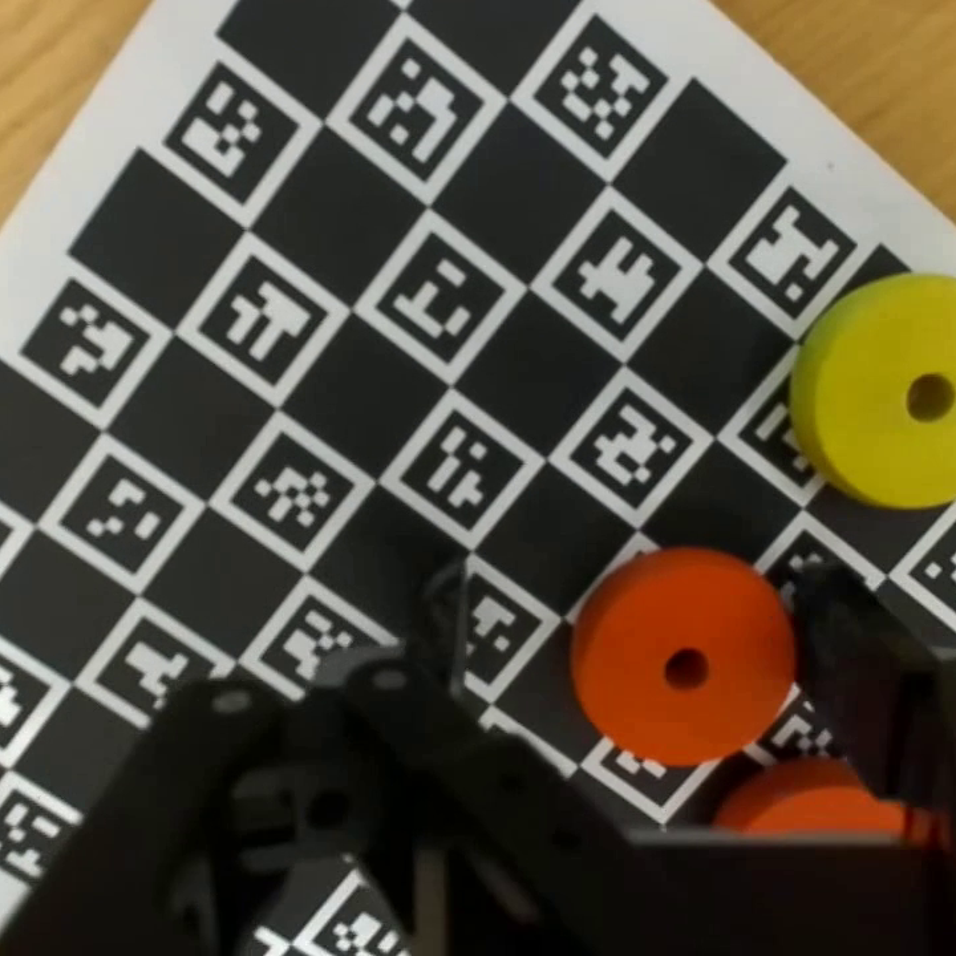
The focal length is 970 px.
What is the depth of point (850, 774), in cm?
16.8
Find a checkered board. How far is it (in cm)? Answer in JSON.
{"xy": [361, 387], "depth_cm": 15.7}
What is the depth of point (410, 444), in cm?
15.9
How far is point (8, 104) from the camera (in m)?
0.156
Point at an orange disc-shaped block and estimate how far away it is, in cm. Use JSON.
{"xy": [647, 643], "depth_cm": 15.8}
